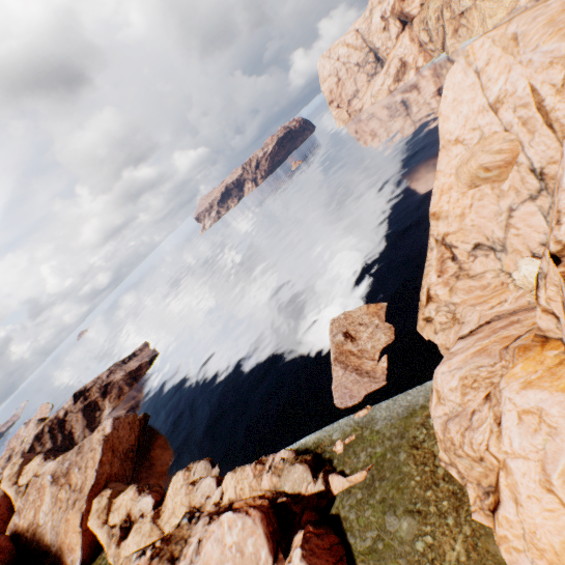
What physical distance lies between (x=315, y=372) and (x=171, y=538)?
22082mm

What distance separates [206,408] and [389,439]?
36.1m

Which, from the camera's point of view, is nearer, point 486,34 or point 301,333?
point 486,34

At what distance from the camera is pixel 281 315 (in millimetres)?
60072

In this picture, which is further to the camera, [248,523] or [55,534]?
[55,534]

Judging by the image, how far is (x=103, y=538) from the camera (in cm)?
4191

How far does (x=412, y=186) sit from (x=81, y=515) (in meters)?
73.1

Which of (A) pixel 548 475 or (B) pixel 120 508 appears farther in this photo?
(B) pixel 120 508

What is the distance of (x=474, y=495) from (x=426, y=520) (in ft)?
10.8

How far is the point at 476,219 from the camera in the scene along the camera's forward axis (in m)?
28.6

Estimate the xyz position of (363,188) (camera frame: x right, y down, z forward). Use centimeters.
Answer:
(1900, -2200, 7642)

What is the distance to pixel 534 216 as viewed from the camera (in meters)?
22.8

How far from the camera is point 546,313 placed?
51.5 feet

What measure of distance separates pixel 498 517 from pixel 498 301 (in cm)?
1490

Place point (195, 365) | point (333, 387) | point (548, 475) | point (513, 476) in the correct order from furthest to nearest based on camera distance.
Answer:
point (195, 365)
point (333, 387)
point (513, 476)
point (548, 475)

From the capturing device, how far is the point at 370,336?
3896cm

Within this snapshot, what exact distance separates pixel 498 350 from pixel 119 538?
154ft

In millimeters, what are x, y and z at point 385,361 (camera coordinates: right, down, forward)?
(11125, 8475, 35359)

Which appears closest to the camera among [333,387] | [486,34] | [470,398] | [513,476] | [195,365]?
[513,476]

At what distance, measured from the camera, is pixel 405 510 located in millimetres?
21058

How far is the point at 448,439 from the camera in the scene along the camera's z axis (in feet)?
65.9

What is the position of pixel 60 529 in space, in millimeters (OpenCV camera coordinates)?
(-32891, 36726, 51108)

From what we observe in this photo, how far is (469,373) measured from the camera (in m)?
20.5
